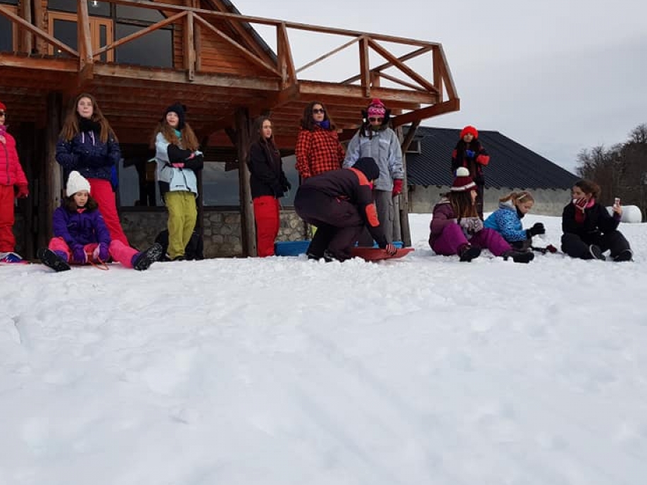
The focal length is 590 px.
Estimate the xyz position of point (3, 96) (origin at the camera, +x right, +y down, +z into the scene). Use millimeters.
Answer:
(-4381, -2003, 7797)

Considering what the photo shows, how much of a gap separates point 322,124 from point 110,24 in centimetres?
527

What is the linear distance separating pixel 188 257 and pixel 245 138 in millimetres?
2839

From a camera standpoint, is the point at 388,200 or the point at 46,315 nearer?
the point at 46,315

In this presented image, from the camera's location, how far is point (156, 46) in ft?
33.5

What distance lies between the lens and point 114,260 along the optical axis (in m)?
5.54

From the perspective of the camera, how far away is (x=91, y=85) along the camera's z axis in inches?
296

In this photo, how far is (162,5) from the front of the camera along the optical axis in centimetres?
749

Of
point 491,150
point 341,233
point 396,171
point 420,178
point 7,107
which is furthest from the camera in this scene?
point 491,150

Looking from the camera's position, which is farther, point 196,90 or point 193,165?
point 196,90

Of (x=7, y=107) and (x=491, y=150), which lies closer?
(x=7, y=107)

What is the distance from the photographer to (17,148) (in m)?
9.76

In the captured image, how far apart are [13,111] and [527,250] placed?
746 cm

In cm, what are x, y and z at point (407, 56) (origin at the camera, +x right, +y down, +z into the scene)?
(132, -294, 935)

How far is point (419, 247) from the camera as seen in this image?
827cm

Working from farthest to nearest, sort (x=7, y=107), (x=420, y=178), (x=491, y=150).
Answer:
(x=491, y=150), (x=420, y=178), (x=7, y=107)

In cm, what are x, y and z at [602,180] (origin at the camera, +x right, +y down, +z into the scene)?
(2379, -533, 5193)

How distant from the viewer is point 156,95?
8.14m

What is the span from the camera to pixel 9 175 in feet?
18.6

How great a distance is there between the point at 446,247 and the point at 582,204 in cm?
157

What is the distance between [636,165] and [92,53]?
55579 millimetres

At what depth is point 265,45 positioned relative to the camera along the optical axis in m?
10.2

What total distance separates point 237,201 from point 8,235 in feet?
19.7
